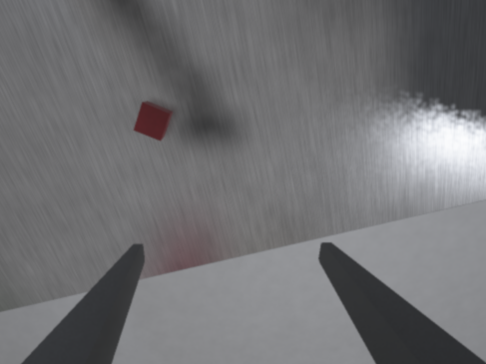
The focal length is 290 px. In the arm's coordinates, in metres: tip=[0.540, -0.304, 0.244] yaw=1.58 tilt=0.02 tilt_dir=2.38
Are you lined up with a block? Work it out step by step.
Block: at (153, 120)
Where the gripper would land: (216, 162)
Gap right in the picture ~ -0.060 m
Gap up in the picture ~ 0.049 m
Picture right, in the arm's axes = (cos(yaw), sin(yaw)) = (cos(1.58), sin(1.58)) = (-0.009, 1.000)
Picture up, in the arm's axes = (-sin(yaw), cos(yaw)) = (-1.000, -0.009)
Move = gap right * picture right + gap up * picture up = -0.060 * (-0.009, 1.000) + 0.049 * (-1.000, -0.009) = (-0.048, -0.060) m
New position = tip + move = (0.540, -0.304) + (-0.048, -0.060) = (0.492, -0.364) m
Distance to move = sqrt((-0.048)**2 + (-0.060)**2) = 0.077 m
Lined up (within 0.02 m)? 0.077 >= 0.02, so no
